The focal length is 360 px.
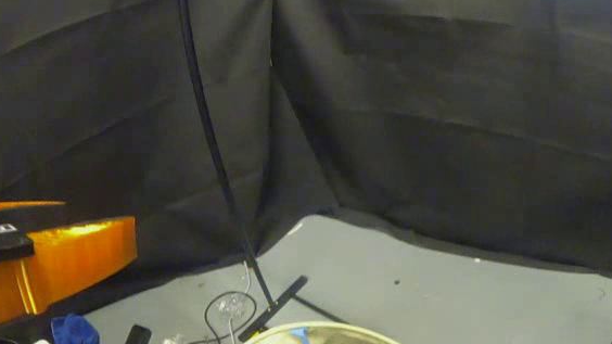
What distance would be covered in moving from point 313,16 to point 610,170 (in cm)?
95.2

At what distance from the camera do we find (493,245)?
0.99 meters

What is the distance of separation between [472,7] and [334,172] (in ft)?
2.42

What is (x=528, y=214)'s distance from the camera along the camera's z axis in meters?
0.86

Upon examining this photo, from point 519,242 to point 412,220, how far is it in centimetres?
36.9

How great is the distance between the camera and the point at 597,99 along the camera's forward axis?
602mm

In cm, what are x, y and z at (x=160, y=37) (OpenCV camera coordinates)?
(-39.7, -40.4, 80.4)

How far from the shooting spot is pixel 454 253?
1034 millimetres

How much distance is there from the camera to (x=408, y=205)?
3.583 ft

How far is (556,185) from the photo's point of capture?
2.532 ft

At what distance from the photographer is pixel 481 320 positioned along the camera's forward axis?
2.606 ft

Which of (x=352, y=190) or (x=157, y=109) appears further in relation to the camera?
(x=352, y=190)

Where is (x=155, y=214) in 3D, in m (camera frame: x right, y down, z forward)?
(-0.442, 0.127, 0.944)

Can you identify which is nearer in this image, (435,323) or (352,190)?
(435,323)

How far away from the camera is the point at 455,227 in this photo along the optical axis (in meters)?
1.04

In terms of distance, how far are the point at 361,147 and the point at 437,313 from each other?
61.0 cm
